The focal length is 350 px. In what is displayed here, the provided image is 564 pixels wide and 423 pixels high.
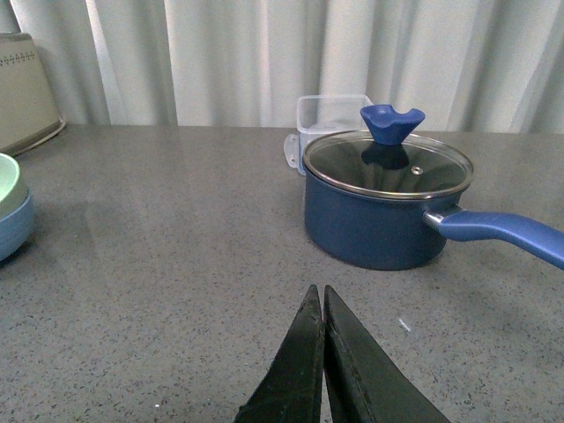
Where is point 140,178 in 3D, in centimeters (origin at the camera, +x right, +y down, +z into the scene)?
(-21.7, -5.7, 53.5)

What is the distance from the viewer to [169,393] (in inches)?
9.44

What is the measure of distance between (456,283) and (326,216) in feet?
0.461

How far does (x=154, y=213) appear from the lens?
0.446m

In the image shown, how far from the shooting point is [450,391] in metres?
0.241

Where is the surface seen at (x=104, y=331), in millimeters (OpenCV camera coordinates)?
(-145, 95, 284)

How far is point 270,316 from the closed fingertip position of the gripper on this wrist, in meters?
0.209

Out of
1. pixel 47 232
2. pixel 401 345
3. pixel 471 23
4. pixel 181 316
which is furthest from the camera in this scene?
pixel 471 23

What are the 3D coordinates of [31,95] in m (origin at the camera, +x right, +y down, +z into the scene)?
(-0.470, -0.225, 0.651)

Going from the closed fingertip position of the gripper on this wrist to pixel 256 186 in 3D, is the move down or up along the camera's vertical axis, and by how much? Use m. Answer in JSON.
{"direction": "up", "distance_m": 0.065}

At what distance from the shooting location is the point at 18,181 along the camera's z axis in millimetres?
347

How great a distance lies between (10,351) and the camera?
269 millimetres

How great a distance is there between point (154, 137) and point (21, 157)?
8.92 inches

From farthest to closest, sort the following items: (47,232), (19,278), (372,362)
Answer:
(47,232), (19,278), (372,362)

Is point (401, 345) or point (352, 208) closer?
point (401, 345)

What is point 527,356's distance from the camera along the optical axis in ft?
0.874

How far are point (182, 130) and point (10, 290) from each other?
474mm

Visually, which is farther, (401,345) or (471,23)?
(471,23)

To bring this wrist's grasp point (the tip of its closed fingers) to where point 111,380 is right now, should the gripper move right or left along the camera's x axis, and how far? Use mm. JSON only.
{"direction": "left", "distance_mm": 130}

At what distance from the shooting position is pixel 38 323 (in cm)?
29.1

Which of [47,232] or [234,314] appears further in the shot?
[47,232]

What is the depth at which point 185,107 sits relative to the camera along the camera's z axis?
29.27 inches

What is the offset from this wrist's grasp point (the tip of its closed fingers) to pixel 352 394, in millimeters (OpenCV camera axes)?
(6, 12, -33)

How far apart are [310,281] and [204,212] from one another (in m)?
0.180

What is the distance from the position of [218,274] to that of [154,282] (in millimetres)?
61

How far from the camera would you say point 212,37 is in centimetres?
67.6

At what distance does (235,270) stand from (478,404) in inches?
8.82
